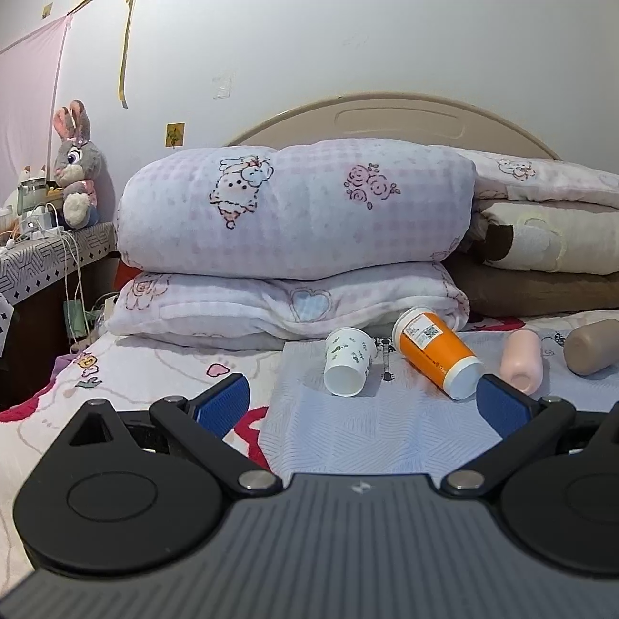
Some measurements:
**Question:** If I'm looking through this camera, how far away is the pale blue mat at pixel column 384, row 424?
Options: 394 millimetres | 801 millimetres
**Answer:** 394 millimetres

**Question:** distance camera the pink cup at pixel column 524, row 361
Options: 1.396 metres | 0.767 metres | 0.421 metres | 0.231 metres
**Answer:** 0.421 metres

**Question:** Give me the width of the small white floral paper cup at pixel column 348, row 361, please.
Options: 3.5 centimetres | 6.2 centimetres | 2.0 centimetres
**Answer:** 6.2 centimetres

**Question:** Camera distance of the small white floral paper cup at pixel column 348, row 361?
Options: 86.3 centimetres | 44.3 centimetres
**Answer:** 44.3 centimetres

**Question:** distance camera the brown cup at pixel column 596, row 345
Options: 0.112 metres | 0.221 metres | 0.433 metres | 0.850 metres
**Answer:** 0.433 metres

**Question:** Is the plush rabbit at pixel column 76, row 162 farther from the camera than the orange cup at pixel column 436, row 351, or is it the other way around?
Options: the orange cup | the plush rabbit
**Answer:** the plush rabbit

